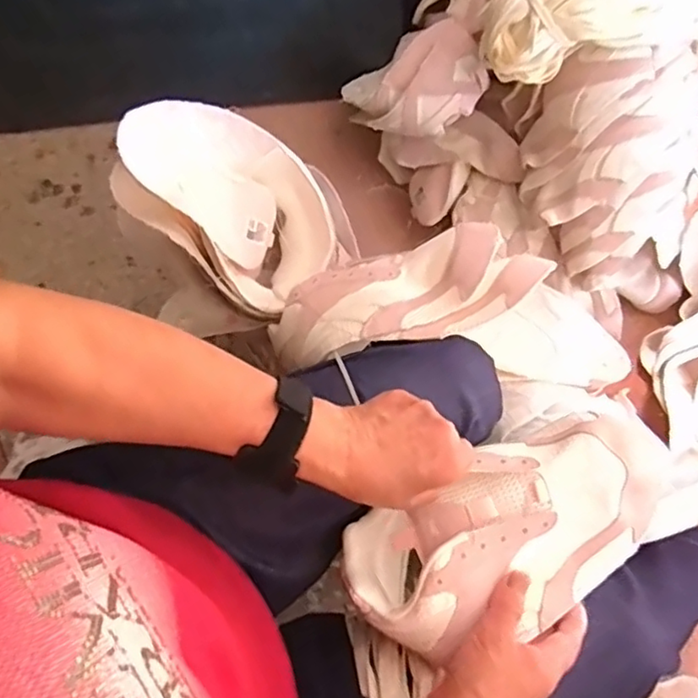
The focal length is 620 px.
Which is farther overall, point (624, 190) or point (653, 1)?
point (624, 190)

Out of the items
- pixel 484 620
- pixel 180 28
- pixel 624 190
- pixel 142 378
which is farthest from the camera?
pixel 180 28

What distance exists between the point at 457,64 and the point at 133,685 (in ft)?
2.357

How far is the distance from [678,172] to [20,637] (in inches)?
29.69

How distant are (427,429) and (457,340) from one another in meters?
0.134

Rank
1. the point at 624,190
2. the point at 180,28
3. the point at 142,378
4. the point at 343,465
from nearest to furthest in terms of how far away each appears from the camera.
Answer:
the point at 142,378, the point at 343,465, the point at 624,190, the point at 180,28

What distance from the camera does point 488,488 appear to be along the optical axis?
0.458 metres

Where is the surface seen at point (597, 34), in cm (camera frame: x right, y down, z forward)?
(24.3, -30.9, 61.0)

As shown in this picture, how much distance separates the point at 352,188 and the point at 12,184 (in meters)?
0.562

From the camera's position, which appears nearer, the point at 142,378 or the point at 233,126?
the point at 142,378

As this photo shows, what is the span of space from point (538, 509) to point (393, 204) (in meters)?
0.618

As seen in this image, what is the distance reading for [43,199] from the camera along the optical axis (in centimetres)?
102.2

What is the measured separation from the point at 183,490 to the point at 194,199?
0.271 metres

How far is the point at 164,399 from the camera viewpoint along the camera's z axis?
0.319 meters

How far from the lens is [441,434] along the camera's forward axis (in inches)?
15.51

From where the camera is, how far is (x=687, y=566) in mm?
582

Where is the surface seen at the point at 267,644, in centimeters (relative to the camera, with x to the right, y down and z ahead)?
(-4.9, 17.7, 37.3)

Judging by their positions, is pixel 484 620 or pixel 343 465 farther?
pixel 484 620

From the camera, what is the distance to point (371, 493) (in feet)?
1.249

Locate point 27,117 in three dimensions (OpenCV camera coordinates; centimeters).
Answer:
(-54.9, -39.6, 106.1)

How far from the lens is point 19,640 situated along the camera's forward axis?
0.577 ft

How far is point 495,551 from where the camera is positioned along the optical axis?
17.00 inches

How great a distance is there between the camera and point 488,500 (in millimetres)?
457
